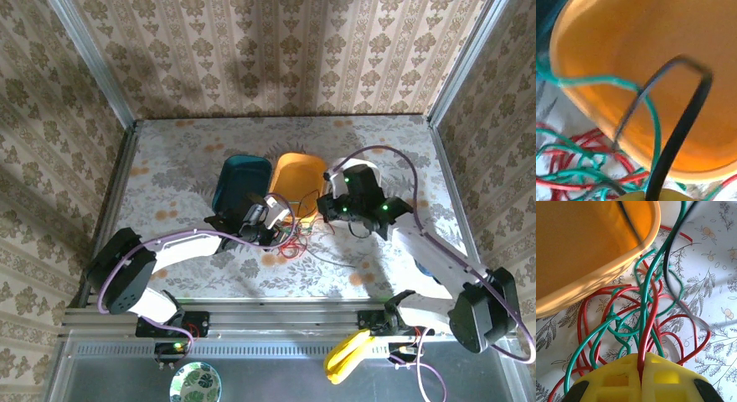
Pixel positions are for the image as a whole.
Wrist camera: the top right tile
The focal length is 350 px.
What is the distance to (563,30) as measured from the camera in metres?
0.244

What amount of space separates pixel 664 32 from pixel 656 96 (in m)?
0.054

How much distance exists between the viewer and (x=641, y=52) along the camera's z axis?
28.7 cm

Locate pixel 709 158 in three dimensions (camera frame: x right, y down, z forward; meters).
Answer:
(0.051, 0.040, 0.245)

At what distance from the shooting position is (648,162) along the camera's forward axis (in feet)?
0.649

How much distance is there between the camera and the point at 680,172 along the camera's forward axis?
0.190 meters

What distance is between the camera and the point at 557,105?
0.306 metres

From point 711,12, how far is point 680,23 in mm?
26

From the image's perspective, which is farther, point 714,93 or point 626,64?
point 626,64

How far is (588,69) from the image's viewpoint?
0.869ft

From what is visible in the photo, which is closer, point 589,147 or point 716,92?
point 716,92

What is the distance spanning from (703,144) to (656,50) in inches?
3.29

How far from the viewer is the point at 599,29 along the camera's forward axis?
27.3 cm

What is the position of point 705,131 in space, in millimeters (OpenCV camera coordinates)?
(49, 22, 253)

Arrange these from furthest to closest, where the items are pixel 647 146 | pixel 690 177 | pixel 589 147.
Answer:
pixel 589 147
pixel 647 146
pixel 690 177

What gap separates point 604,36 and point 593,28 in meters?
0.016

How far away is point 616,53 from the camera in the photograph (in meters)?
0.292
